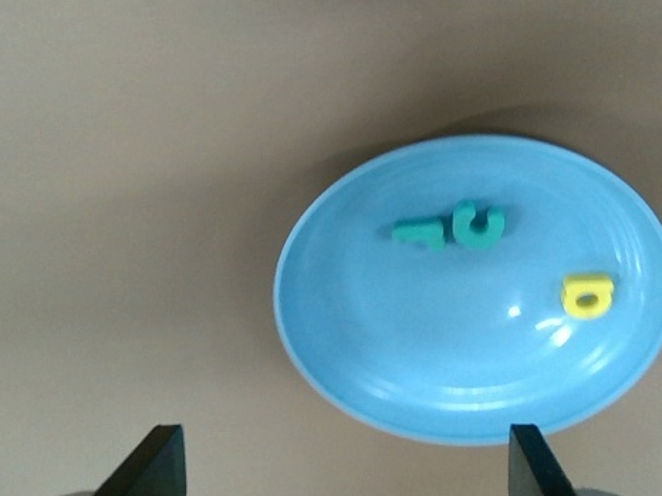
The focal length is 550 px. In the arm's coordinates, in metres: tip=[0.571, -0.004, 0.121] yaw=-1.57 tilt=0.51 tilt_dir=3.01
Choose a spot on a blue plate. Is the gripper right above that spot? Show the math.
Blue plate: at (446, 346)
Going straight down, the gripper lands at: (379, 211)
Error right in the picture ~ 0.036 m
Error up in the picture ~ -0.088 m
Picture right, in the arm's axes = (cos(yaw), sin(yaw)) = (cos(-1.57), sin(-1.57)) = (0.001, -1.000)
Picture up, in the arm's axes = (-sin(yaw), cos(yaw)) = (1.000, 0.001)
Move = error right * picture right + error up * picture up = 0.036 * (0.001, -1.000) + (-0.088) * (1.000, 0.001) = (-0.088, -0.036) m
New position = tip + move = (0.571, -0.004) + (-0.088, -0.036) = (0.483, -0.040) m
Distance to move = sqrt((-0.088)**2 + (-0.036)**2) = 0.095 m
Lined up (within 0.02 m)? 0.095 >= 0.02, so no
